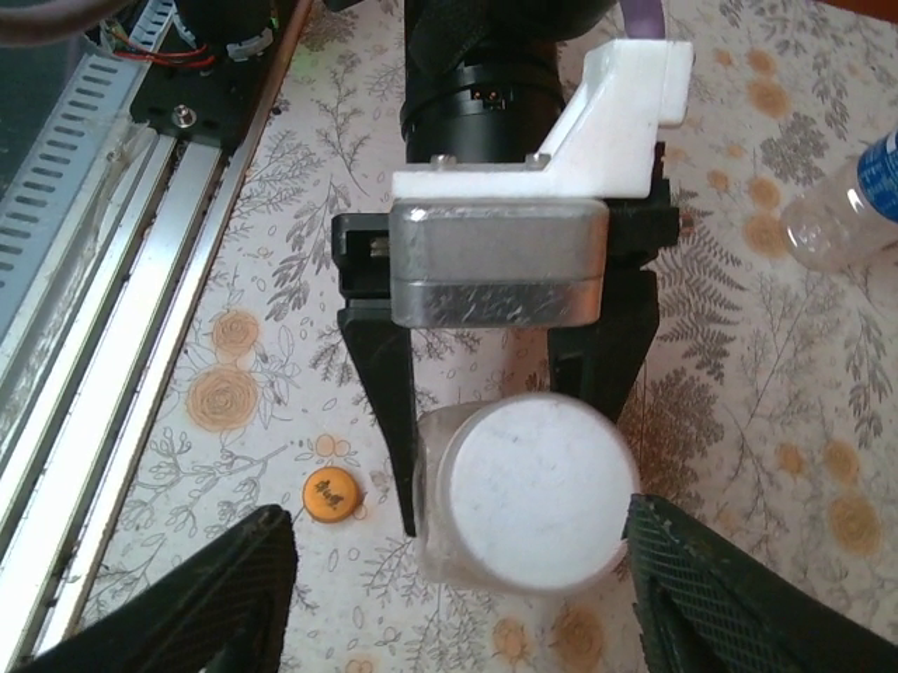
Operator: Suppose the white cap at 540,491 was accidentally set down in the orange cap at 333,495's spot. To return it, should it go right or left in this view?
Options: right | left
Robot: right
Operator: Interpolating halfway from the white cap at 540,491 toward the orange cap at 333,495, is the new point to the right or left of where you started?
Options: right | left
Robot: left
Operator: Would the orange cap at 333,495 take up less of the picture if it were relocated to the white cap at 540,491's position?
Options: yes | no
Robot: no
